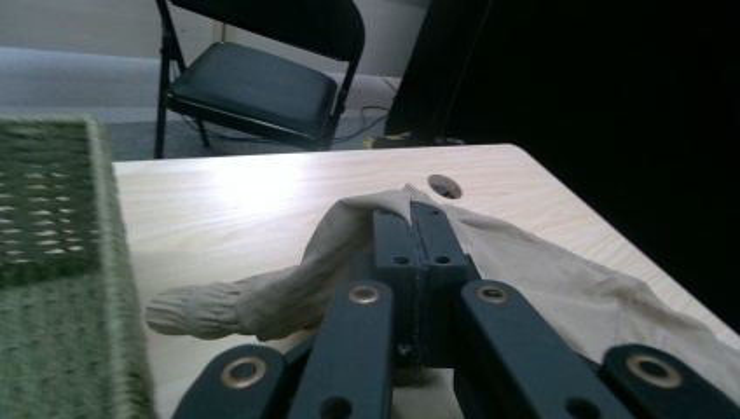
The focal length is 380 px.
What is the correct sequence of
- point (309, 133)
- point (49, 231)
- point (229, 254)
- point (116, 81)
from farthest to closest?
point (116, 81)
point (309, 133)
point (229, 254)
point (49, 231)

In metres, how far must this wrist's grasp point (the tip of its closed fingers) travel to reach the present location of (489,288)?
0.044

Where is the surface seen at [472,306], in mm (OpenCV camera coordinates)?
(18, 17, 67)

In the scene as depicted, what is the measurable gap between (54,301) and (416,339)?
271 millimetres

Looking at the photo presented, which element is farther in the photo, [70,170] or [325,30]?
[325,30]

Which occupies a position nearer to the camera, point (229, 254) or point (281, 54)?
point (229, 254)

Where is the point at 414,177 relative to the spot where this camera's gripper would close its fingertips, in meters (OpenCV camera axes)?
(0.048, -0.050, 0.384)

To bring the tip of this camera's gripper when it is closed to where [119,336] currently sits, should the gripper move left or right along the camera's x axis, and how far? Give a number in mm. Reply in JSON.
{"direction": "left", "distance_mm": 94}

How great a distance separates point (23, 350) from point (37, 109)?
1.490m

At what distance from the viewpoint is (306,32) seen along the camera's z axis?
81.1cm

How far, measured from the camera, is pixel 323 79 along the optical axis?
3.846 feet

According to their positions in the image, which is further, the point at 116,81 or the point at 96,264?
the point at 116,81

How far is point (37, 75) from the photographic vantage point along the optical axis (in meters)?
1.401

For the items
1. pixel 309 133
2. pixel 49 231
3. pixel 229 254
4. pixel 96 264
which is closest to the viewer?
pixel 49 231

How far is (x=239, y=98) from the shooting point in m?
0.941

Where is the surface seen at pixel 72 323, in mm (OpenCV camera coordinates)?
(-189, 72, 238)

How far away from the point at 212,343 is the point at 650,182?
121.8 cm

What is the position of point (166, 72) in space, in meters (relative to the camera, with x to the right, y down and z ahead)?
(-0.496, -0.334, 0.916)

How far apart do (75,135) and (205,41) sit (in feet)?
4.330

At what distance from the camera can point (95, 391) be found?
0.215 metres

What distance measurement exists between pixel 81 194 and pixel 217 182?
145 millimetres

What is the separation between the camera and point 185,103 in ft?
2.965

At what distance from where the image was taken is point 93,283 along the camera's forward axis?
0.849 feet

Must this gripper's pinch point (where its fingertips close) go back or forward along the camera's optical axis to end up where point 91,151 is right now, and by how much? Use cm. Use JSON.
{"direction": "forward", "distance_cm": 8.6}

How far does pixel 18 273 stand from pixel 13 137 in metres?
0.103

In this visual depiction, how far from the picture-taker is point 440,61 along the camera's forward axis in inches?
59.64

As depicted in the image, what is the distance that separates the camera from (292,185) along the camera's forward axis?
407 millimetres
